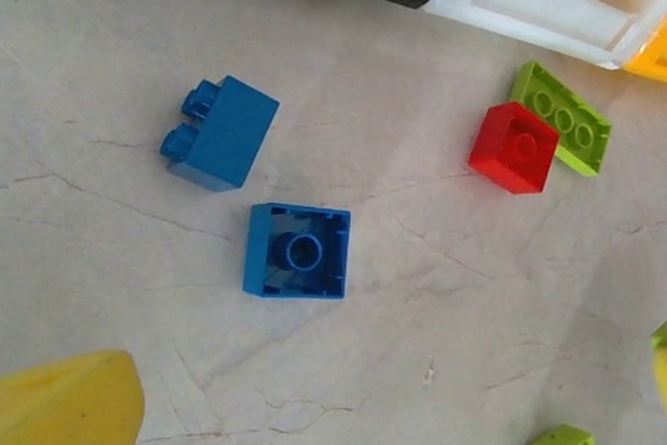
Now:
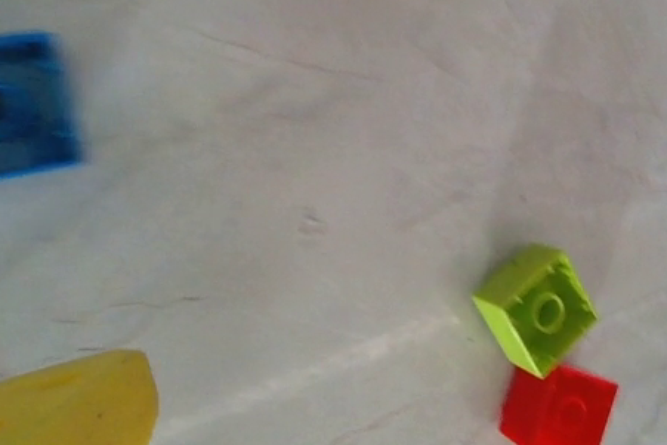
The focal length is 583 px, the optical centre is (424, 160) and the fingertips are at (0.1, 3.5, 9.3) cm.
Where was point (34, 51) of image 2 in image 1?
[338, 221]
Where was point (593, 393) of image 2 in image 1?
out of view
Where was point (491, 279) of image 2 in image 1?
out of view
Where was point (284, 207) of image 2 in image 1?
[416, 355]
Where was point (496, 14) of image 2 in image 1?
[567, 248]
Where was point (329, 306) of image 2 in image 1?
[425, 438]
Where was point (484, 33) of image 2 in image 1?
[557, 260]
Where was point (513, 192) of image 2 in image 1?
[555, 381]
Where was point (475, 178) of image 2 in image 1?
[534, 364]
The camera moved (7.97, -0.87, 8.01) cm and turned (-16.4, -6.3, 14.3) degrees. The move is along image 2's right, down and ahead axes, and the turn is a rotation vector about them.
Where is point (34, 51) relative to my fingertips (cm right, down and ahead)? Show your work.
Match in image 1: (338, 221)
Lens distortion: small
Corrected for the turn = (338, 221) rotated by (16.4, 6.3, -14.3) degrees = (399, 66)
Parallax in x = 399 - 34 = 365 px
Pixels from centre = 399 - 424 = -25 px
Depth = (focal length · move right - pixels from centre · move ahead) / parallax = (583 · 7.97 - (-25) · 8.01) / 365 = (4646.51 - (-200.25)) / 365 = 4846.76 / 365 = 13.3 cm
Right of the camera = (x - centre x) · depth / focal length = (34 - 424) · 13.3 / 583 = -8.9 cm
Down from the camera = (y - centre y) · depth / focal length = (51 - 160) · 13.3 / 583 = -2.5 cm
Offset = (right, down, depth) - fingertips = (-8.9, -2.5, 13.3) - (0.1, 3.5, 9.3) = (-9.0, -6.0, 4.0) cm
Between the fingers? no
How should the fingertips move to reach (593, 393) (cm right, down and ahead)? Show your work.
Match in image 1: out of view, so can't triangulate
Depth ≈ 20.8 cm
Right of the camera = (x - centre x) · depth / focal length = (593 - 424) · 20.8 / 583 = 6.0 cm
Down from the camera = (y - centre y) · depth / focal length = (393 - 160) · 20.8 / 583 = 8.3 cm
Offset = (right, down, depth) - fingertips = (6.0, 8.3, 20.8) - (0.1, 3.5, 9.3) = (5.9, 4.8, 11.5) cm
Between the fingers? no
